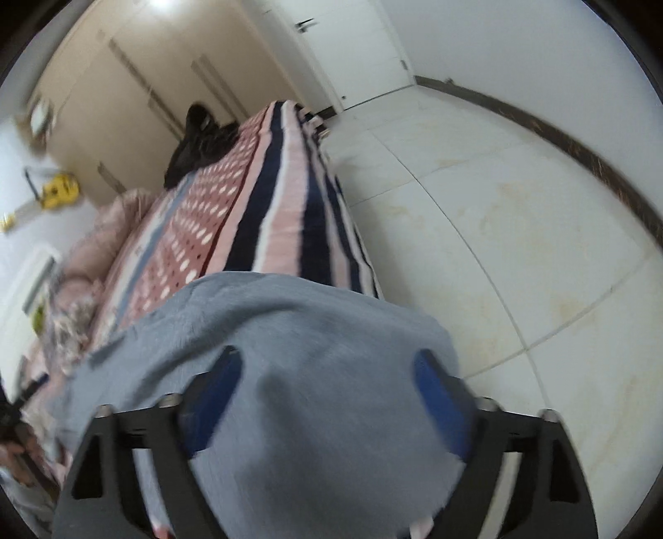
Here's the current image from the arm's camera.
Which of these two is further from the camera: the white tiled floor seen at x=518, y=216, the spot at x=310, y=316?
The white tiled floor seen at x=518, y=216 is more distant.
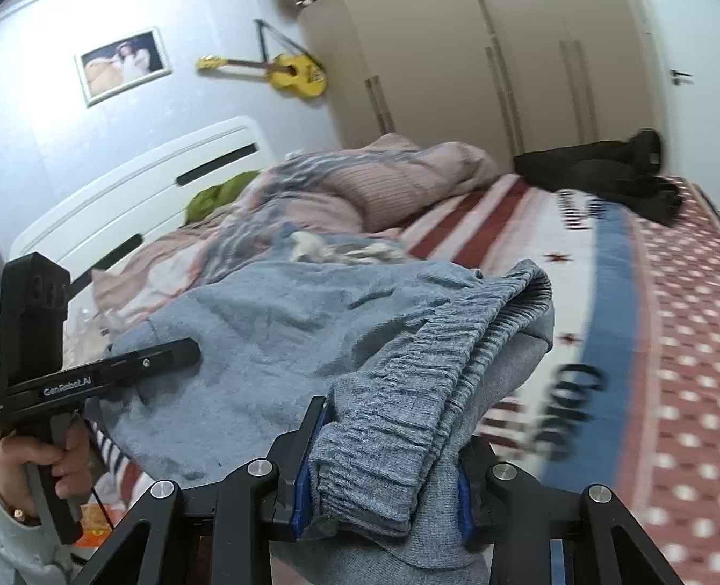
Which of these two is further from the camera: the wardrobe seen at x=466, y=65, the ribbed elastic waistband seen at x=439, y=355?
The wardrobe is more distant.
